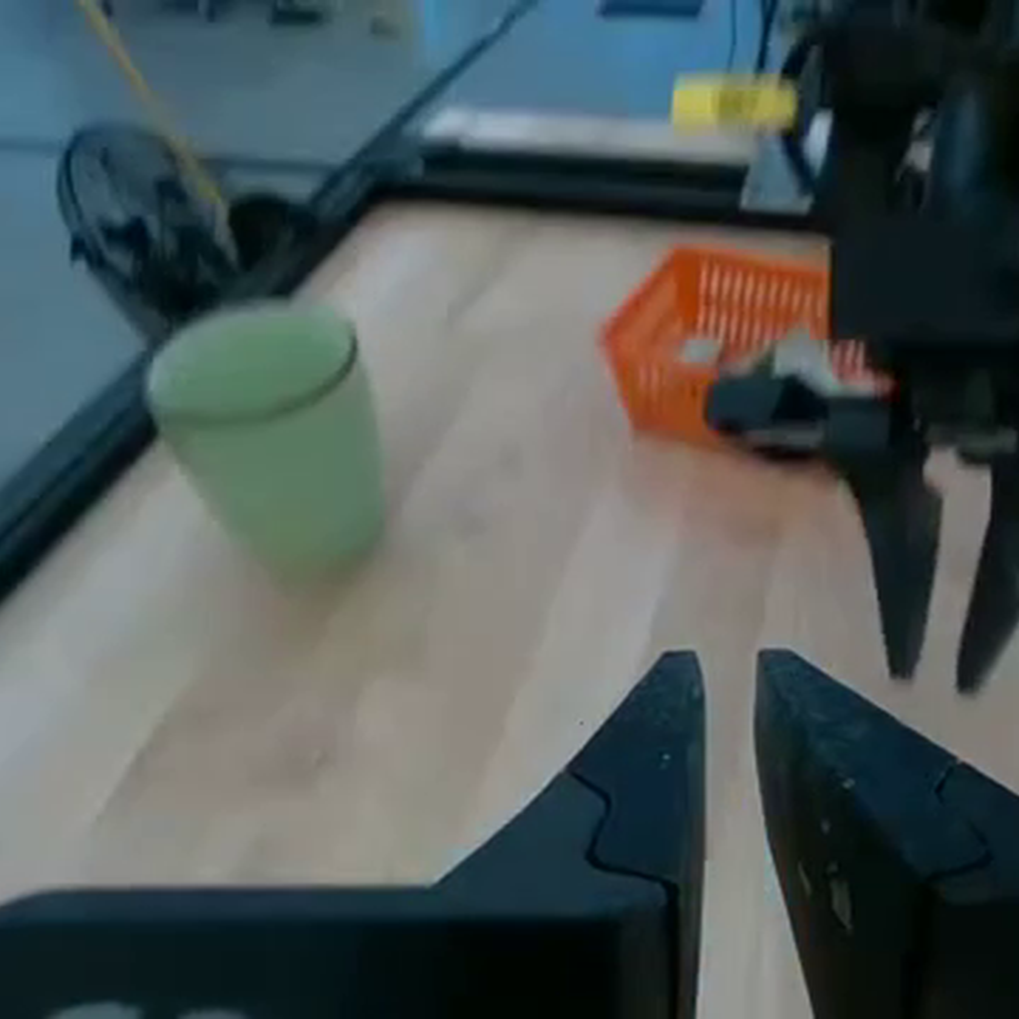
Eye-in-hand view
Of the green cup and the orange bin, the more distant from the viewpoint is the orange bin.
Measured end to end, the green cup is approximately 12.3 cm.
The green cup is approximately 7.8 cm in width.
